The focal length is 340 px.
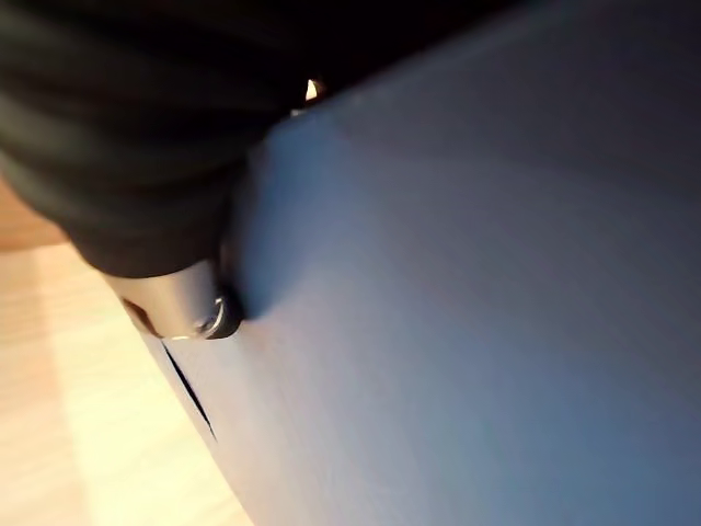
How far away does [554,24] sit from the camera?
3.2 centimetres

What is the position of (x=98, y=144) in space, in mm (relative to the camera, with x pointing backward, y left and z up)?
(-54, 37, 21)

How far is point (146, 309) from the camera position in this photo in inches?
3.79

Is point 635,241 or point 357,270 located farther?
point 357,270

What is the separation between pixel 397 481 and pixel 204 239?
74 mm

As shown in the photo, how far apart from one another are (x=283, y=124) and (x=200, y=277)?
0.049 meters

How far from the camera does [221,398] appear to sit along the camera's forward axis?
168mm

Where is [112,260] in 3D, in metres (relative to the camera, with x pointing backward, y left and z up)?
(-0.080, 0.051, 0.005)

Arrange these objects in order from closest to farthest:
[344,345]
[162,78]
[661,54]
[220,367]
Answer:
[661,54], [162,78], [344,345], [220,367]

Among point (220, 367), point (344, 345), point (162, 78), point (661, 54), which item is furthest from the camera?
point (220, 367)

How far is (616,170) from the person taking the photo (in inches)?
1.30

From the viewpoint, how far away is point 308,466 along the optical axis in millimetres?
120

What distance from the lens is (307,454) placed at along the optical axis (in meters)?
0.117

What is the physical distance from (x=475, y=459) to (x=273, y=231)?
0.060 metres

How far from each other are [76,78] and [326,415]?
0.088m

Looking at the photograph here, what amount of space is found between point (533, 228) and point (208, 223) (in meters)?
0.067

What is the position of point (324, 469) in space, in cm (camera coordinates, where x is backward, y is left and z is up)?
(-11.1, 0.3, -6.0)

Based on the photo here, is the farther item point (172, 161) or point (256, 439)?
point (256, 439)

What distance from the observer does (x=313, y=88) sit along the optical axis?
61 millimetres

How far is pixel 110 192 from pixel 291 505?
0.517ft

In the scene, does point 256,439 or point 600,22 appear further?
point 256,439

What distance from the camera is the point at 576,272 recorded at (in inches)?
1.52

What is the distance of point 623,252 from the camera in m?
0.035
